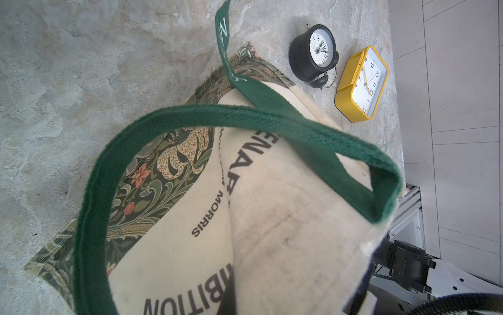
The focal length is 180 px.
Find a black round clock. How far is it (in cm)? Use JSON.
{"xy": [313, 55], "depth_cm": 36.2}
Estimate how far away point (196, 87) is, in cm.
29.5
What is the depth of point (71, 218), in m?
0.23
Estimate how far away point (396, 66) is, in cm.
60.5
